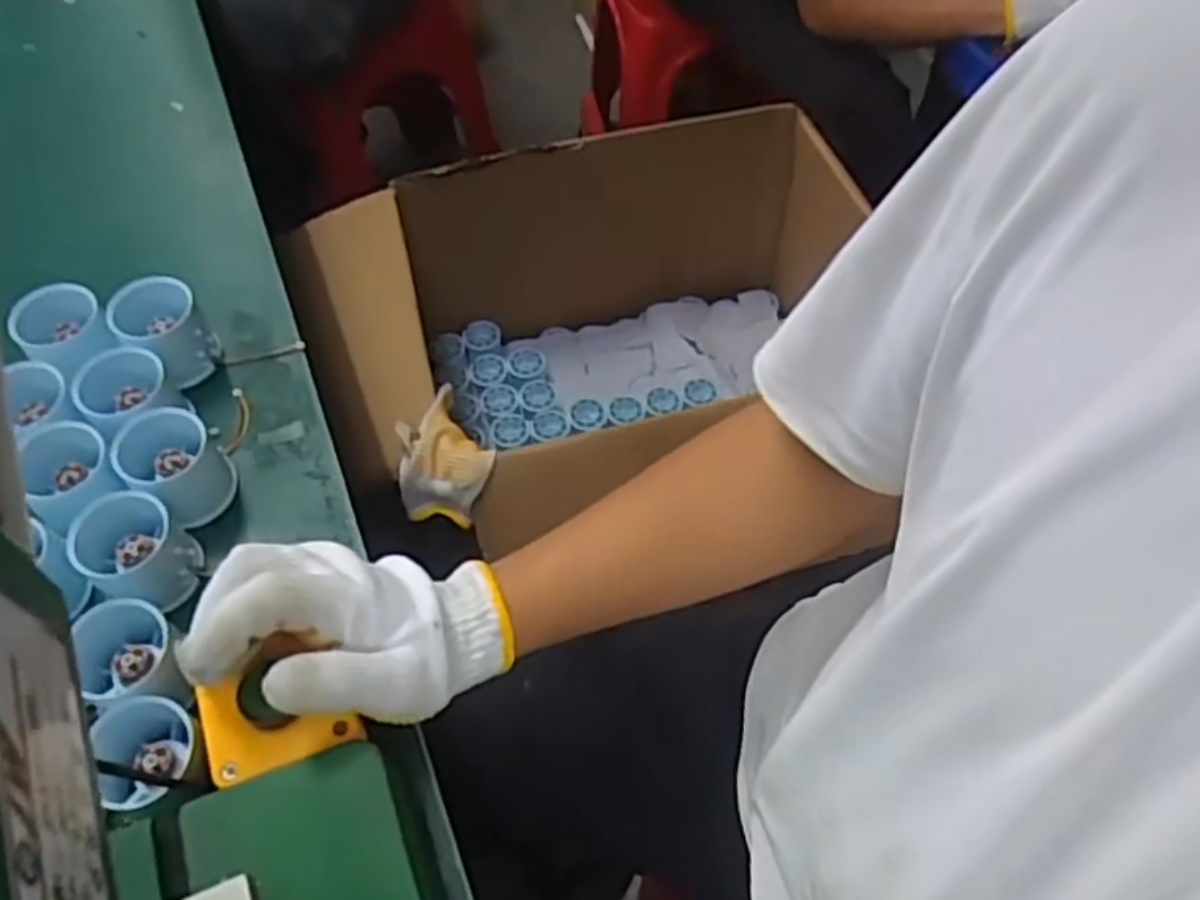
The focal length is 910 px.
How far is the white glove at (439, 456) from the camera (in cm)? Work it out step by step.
Edge pixels: (447, 383), (447, 518)
Real size ≈ 13.8 cm
Size in the image = 518 - 383 = 135 px
Distance from the camera = focal length * real size / size in the image = 910 * 13.8 / 135 = 93.0 cm
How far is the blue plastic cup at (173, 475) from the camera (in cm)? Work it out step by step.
Edge pixels: (136, 416), (213, 521)
Real size ≈ 7.7 cm
Size in the image = sqrt((213 - 136)^2 + (521 - 416)^2) = 130 px
Distance from the camera = focal length * real size / size in the image = 910 * 7.7 / 130 = 53.9 cm
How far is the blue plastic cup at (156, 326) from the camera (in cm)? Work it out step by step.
Edge pixels: (117, 290), (215, 370)
Real size ≈ 8.1 cm
Size in the image = sqrt((215 - 117)^2 + (370 - 290)^2) = 127 px
Distance from the camera = focal length * real size / size in the image = 910 * 8.1 / 127 = 58.0 cm
